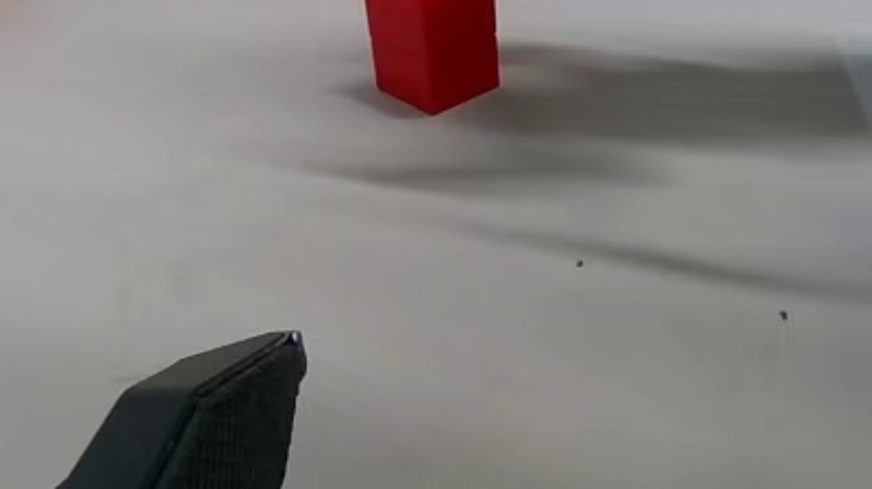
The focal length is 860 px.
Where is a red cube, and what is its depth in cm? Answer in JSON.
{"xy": [431, 22], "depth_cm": 25.3}
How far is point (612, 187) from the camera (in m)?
0.237
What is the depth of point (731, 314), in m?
0.196
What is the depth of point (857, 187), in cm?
23.6
